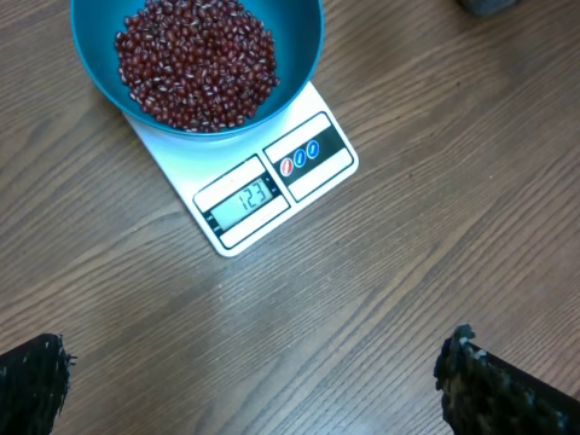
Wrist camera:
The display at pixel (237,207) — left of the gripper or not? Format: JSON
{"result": true}
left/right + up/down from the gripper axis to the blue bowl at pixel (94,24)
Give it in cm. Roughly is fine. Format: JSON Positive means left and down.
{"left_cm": 11, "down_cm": -7}
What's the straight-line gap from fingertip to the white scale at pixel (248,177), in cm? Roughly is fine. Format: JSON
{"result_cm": 25}
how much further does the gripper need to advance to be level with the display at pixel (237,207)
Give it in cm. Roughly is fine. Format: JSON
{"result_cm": 23}
